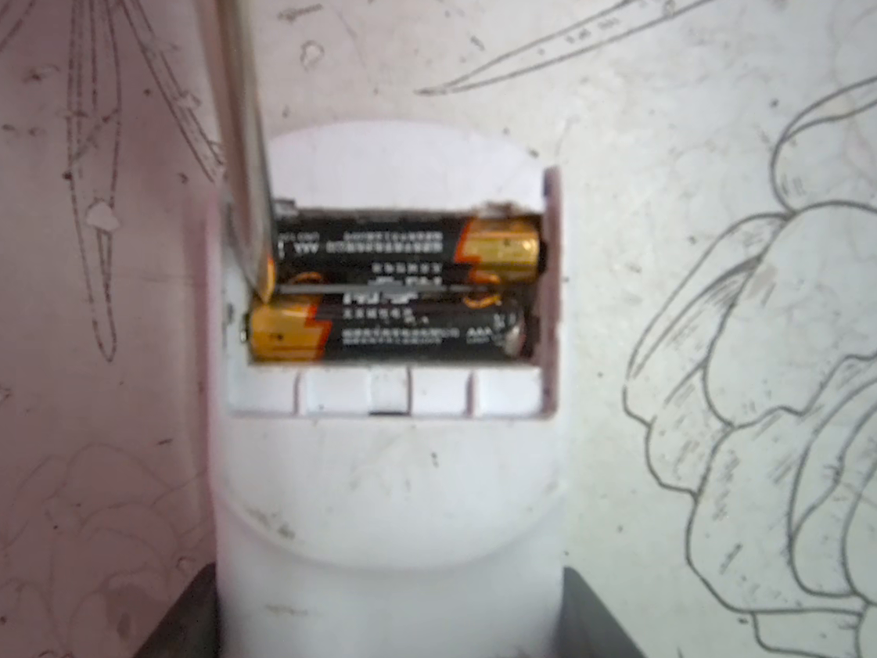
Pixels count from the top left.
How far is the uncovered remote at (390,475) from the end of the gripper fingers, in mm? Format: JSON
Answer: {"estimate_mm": 32}
